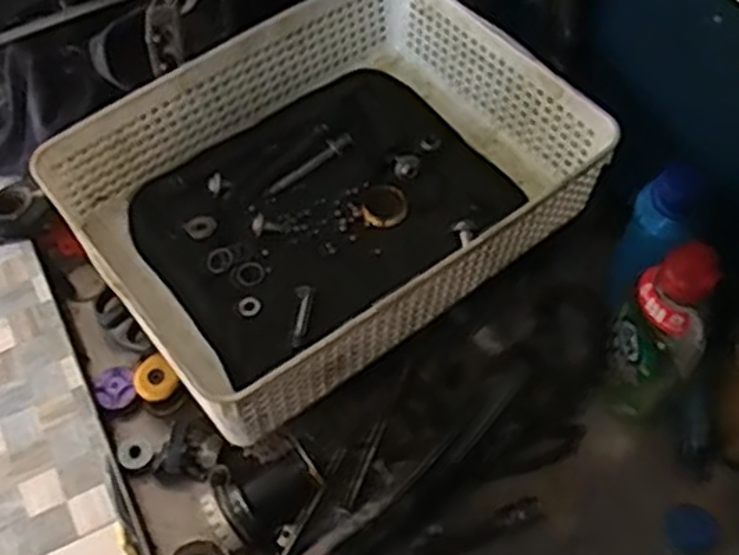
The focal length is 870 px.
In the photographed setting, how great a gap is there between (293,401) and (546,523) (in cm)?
18.8

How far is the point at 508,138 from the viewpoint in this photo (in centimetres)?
67.5

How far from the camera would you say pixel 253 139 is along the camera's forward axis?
682mm

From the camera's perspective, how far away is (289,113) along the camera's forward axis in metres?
0.693

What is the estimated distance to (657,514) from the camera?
58.6cm

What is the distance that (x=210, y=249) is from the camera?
62.2 centimetres

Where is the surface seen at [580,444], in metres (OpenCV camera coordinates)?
(0.145, 0.115, 0.608)

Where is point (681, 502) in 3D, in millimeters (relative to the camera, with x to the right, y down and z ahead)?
(207, 149, 588)

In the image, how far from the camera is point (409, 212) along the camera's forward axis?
2.075ft

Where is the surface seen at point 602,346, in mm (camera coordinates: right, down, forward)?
(156, 46, 589)

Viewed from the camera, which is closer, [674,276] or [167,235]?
[674,276]

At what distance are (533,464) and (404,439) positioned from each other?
8.9 cm

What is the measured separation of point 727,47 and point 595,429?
267 millimetres

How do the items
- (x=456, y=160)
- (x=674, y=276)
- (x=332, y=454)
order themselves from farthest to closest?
(x=456, y=160) > (x=332, y=454) > (x=674, y=276)

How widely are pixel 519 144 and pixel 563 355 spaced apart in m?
0.190

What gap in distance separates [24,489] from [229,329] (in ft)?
3.370

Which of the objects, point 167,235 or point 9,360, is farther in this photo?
point 9,360

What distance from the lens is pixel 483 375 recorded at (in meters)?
0.542

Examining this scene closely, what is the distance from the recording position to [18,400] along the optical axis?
1.533 meters

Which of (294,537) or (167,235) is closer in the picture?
(294,537)

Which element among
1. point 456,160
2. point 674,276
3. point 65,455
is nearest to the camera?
point 674,276

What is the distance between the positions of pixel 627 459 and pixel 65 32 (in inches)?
21.69

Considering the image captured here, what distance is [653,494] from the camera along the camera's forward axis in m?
0.593
